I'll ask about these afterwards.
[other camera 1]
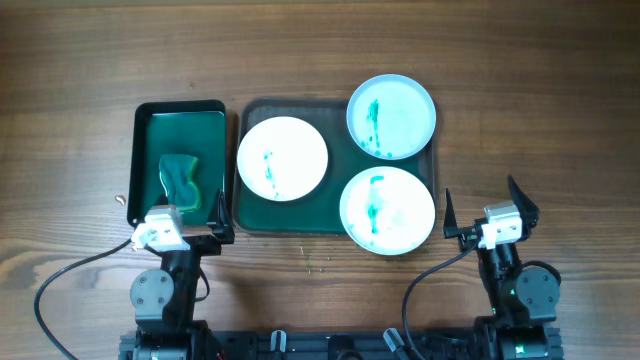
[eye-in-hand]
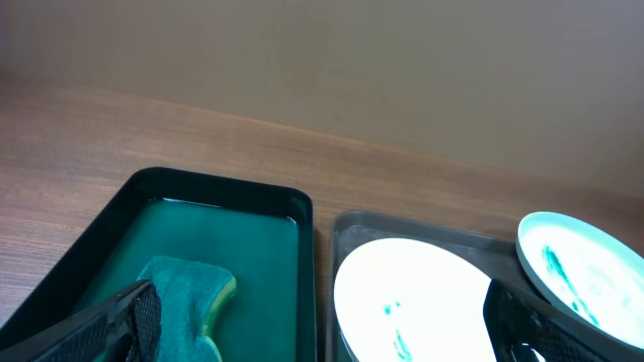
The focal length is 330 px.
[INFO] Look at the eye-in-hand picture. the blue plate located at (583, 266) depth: 40.5 cm
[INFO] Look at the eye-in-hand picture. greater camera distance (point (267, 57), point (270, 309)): point (267, 57)
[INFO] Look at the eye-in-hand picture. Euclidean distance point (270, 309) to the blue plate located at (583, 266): 39.2 cm
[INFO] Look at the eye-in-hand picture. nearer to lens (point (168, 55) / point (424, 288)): point (424, 288)
